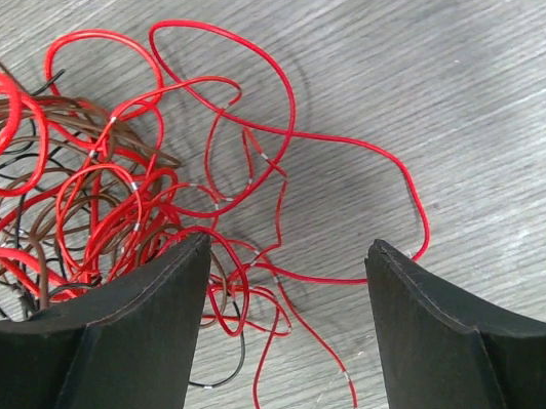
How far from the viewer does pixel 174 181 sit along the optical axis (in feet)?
0.594

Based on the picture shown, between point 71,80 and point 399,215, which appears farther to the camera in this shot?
point 71,80

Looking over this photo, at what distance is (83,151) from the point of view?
0.627ft

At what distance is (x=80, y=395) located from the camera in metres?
0.064

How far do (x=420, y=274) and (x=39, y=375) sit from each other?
86mm

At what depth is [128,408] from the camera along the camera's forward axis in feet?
0.268

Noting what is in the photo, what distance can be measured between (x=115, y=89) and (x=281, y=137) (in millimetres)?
80

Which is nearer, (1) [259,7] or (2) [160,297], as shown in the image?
(2) [160,297]

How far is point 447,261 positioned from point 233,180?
98 millimetres

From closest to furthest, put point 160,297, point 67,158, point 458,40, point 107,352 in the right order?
point 107,352 < point 160,297 < point 458,40 < point 67,158

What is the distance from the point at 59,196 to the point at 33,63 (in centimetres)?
6.9

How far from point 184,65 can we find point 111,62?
0.035 metres

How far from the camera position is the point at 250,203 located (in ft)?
0.586

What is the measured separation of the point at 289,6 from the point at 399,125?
0.214ft

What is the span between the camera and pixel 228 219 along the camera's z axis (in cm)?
18.2

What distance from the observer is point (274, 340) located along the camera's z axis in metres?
0.188

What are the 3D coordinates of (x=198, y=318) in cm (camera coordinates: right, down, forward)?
(-2.5, 3.9, 13.9)

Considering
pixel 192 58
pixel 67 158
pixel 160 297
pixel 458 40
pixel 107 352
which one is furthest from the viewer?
pixel 67 158

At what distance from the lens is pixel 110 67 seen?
182 mm

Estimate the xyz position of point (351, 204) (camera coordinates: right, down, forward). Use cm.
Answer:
(3.3, 0.0, 16.8)

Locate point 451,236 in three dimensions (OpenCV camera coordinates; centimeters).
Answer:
(7.3, 1.3, 16.1)

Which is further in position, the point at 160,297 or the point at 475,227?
the point at 475,227

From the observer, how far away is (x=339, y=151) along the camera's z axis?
0.166 metres
